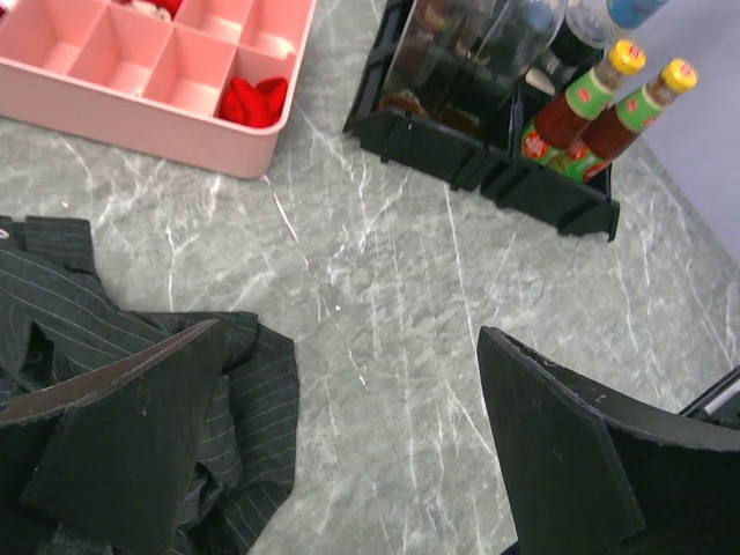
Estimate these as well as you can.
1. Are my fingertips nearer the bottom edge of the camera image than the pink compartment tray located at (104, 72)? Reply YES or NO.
YES
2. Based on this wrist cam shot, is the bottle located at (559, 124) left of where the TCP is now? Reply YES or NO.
NO
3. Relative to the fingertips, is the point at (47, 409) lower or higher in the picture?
lower
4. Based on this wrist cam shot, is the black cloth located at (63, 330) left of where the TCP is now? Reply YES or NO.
YES
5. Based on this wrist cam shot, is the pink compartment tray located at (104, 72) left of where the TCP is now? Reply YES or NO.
YES
